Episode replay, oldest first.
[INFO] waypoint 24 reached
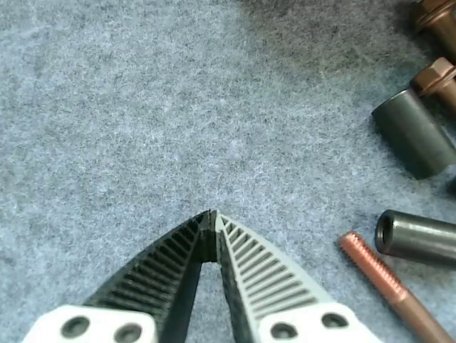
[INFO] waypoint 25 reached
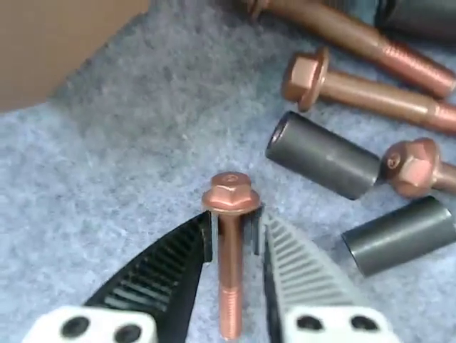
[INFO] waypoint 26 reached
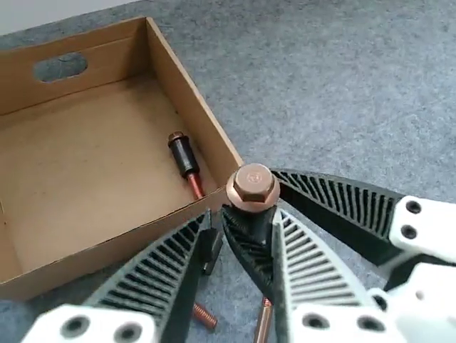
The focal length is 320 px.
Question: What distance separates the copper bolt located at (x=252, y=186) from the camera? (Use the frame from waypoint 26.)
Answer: 11.1 cm

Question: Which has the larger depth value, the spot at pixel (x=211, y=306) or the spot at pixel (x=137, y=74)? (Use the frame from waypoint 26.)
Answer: the spot at pixel (x=137, y=74)

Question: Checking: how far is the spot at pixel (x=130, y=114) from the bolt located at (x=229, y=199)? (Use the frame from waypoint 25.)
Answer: 4.5 cm

